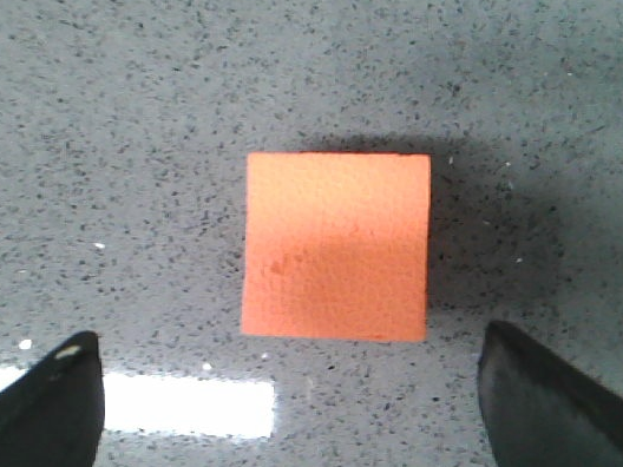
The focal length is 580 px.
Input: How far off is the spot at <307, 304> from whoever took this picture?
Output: 0.187 m
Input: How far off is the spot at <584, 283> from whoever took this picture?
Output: 0.246 m
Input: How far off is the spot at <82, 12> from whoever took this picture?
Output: 0.261 m
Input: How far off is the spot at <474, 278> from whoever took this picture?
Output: 0.247 m
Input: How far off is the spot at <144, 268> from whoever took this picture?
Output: 0.253 m
